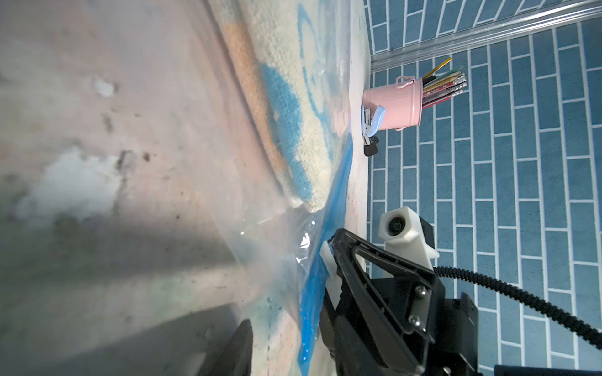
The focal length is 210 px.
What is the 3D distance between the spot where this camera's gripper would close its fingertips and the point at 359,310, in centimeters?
6.4

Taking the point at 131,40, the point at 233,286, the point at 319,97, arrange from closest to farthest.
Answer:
the point at 131,40 < the point at 233,286 < the point at 319,97

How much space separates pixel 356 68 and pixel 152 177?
42.8 centimetres

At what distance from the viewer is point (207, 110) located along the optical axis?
7.8 cm

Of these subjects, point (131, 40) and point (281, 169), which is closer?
point (131, 40)

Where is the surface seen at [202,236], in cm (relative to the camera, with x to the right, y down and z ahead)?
(-3.3, 1.2, 7.7)

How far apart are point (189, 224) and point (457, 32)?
0.813 m

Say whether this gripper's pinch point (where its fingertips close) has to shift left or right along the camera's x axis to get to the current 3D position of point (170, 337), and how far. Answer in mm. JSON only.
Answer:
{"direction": "left", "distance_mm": 39}

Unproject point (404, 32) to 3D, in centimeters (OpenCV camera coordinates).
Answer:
(30.3, -43.5, 57.9)

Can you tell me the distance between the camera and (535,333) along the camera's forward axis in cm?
46.2

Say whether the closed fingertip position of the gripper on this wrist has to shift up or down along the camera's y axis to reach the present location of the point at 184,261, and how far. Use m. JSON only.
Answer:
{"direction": "up", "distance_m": 0.032}

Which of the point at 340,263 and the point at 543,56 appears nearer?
the point at 340,263

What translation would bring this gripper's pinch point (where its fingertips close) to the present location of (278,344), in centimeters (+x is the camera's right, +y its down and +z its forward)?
(-1.0, 3.3, 3.6)

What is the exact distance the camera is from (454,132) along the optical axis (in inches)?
22.53

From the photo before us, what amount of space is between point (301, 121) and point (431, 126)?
0.650 metres

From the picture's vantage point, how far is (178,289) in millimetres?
69

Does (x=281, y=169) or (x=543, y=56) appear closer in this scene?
(x=281, y=169)

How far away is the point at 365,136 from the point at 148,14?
476 millimetres

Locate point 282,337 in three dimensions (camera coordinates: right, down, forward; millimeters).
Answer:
(-7, 82, 136)

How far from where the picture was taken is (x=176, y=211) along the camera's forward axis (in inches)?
2.66

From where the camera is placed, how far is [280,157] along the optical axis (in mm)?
112

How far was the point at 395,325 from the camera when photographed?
128mm

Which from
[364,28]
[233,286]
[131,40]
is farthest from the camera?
[364,28]

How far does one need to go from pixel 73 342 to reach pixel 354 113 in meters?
0.397

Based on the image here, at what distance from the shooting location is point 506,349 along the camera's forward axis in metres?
0.478

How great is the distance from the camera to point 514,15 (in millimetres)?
518

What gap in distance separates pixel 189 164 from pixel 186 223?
0.061 ft
